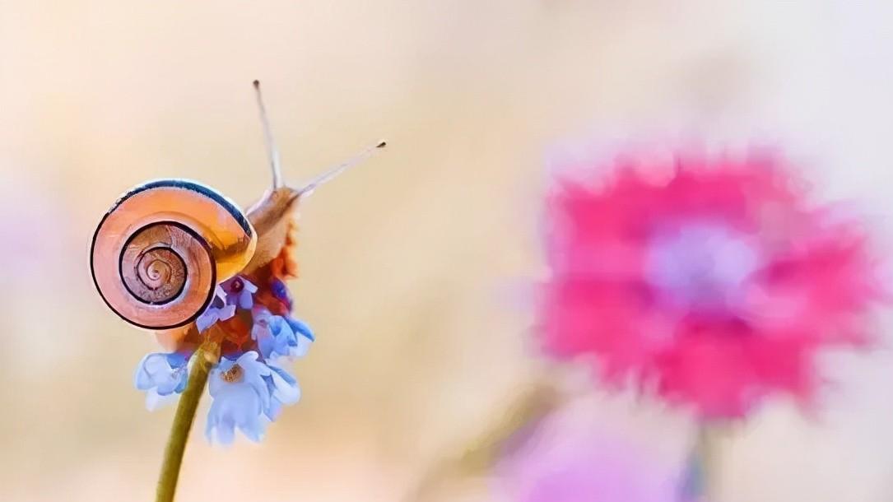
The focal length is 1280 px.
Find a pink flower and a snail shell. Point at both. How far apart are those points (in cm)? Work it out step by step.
Pink flower: at (703, 280), depth ~ 15.0 cm
Snail shell: at (169, 251), depth ~ 14.1 cm
Gap across the image ~ 6.0 cm
Depth gap = 15.0 - 14.1 = 0.9 cm
Straight-line distance = sqrt(gap across the image**2 + depth gap**2) = sqrt(6.0**2 + 0.9**2) = 6.1 cm
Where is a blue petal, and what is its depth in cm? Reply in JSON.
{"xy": [238, 400], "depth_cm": 15.3}
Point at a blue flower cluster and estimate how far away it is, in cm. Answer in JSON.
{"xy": [235, 374], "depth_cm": 15.0}
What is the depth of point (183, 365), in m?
0.151
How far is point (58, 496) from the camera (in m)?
0.162
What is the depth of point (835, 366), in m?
0.149
